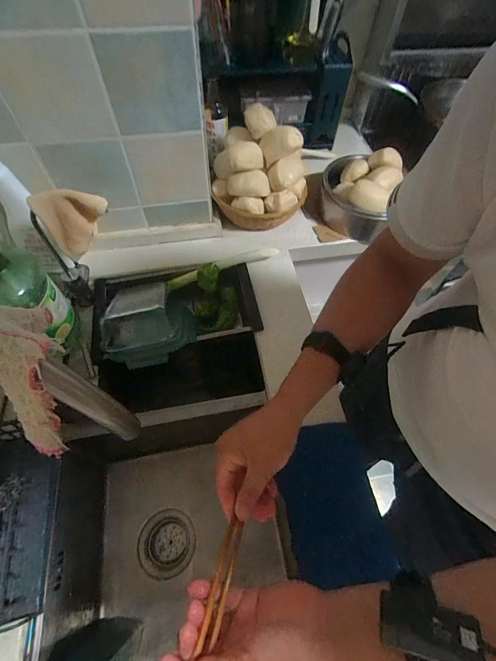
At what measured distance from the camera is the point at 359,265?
1.439ft

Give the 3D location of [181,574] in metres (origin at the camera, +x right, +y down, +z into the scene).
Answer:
(-0.124, 0.449, 0.627)

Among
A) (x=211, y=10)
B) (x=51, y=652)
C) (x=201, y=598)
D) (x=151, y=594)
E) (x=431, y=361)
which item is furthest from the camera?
(x=211, y=10)

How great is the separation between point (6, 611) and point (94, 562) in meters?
0.226

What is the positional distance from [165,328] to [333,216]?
0.515 metres

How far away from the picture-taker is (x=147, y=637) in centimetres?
57.1

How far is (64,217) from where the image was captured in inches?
19.88

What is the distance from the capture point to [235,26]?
2.198ft

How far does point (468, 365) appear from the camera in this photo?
0.349 metres

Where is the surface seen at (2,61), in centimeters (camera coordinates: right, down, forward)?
(-36.4, -40.1, 45.1)

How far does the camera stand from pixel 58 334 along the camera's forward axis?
571 millimetres

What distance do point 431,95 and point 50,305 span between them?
1205 millimetres

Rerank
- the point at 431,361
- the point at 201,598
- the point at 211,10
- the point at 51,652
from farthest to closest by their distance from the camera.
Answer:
the point at 211,10
the point at 51,652
the point at 431,361
the point at 201,598

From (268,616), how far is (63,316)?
52.5 centimetres

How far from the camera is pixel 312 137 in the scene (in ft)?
3.031

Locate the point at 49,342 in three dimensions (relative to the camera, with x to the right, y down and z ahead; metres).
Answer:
(-0.153, 0.008, 0.249)

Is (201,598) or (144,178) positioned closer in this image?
(201,598)

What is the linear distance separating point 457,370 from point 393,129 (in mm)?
999

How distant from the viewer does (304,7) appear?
0.716 metres

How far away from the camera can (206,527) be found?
67.4 centimetres

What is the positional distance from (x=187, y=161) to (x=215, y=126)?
0.778 ft

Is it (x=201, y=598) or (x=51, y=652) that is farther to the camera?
(x=51, y=652)
